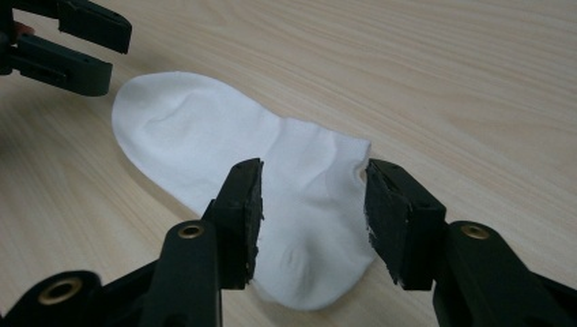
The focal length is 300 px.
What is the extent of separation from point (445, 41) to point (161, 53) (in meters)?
0.227

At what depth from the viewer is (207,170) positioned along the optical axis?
0.175m

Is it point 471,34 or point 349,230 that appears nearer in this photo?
point 349,230

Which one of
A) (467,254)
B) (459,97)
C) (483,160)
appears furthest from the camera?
(459,97)

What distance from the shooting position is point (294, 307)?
13.2cm

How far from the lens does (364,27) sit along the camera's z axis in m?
0.235

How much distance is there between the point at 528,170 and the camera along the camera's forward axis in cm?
15.5

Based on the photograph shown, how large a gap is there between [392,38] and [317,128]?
0.107 m

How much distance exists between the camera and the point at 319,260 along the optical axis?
141 mm

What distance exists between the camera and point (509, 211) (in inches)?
5.73

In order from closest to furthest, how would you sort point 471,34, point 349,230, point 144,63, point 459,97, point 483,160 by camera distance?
point 349,230 → point 483,160 → point 459,97 → point 471,34 → point 144,63

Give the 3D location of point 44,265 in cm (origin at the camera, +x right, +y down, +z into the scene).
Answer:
(-13.6, 5.7, 16.3)

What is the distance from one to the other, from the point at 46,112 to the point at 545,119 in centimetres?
34.5

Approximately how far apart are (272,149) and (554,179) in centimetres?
14.9

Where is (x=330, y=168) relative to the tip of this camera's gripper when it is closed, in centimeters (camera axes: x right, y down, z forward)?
(1.4, -0.4, 4.8)

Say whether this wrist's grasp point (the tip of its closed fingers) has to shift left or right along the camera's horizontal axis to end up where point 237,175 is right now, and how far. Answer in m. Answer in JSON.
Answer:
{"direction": "left", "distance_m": 0.024}

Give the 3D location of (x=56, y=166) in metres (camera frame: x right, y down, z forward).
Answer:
(-0.158, 0.003, 0.200)

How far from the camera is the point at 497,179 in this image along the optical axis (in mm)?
155

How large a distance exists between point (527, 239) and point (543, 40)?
0.150 metres

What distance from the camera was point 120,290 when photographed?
6.0 centimetres

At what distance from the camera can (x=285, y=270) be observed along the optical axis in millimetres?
140

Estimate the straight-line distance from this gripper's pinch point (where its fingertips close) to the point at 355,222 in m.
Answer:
0.040

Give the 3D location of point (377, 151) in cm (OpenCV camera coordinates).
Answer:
(5.2, -0.7, 17.3)

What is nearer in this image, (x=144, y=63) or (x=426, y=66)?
(x=426, y=66)

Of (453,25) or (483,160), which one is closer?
(483,160)

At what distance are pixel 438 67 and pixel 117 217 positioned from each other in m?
0.227

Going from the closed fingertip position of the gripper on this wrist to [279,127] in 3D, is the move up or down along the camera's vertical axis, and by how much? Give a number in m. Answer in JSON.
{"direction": "up", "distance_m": 0.029}
